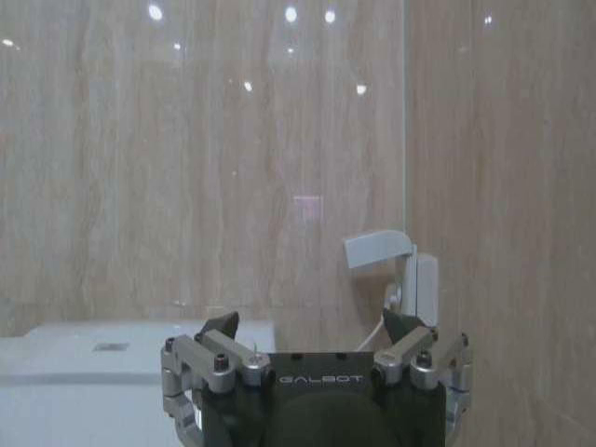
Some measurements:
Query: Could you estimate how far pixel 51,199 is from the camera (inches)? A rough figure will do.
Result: Approximately 24 inches.
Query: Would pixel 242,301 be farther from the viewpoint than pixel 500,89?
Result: yep
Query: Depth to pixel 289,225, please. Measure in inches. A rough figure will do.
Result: Around 23 inches.
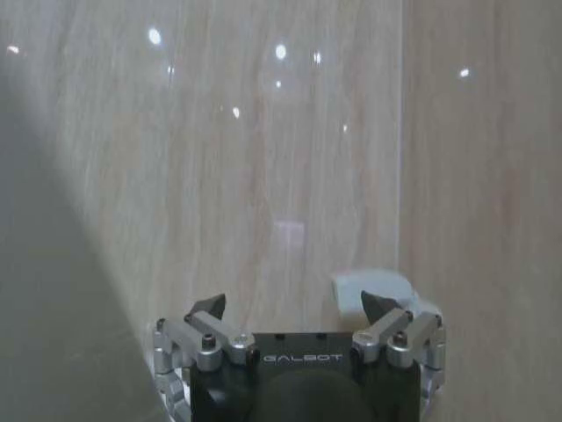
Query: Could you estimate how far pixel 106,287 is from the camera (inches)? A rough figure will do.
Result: Approximately 15 inches.
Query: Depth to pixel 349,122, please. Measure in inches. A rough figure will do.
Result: Around 16 inches.
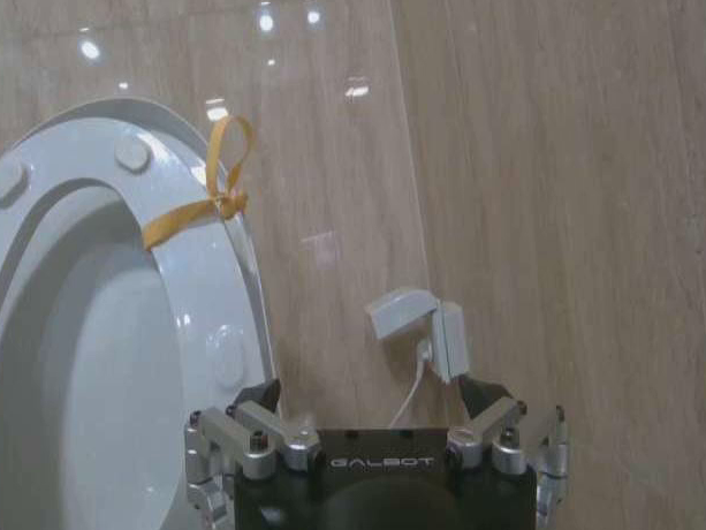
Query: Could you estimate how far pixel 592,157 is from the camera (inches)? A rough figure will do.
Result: Approximately 12 inches.
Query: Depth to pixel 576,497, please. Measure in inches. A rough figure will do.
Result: Around 15 inches.
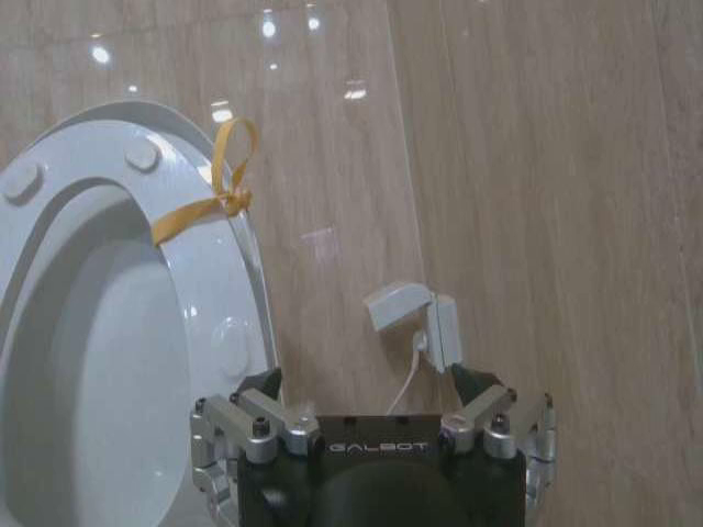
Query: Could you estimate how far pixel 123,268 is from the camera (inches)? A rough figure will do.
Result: Approximately 18 inches.
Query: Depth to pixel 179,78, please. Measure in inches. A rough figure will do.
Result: Around 27 inches.
